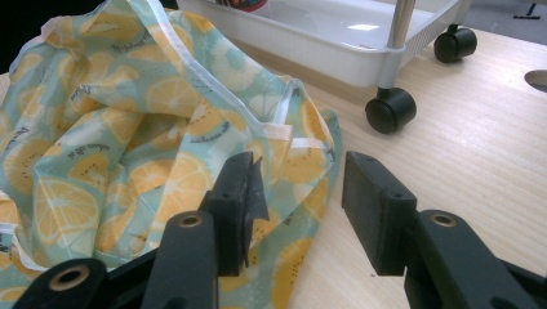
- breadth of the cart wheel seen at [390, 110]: 0.03 meters
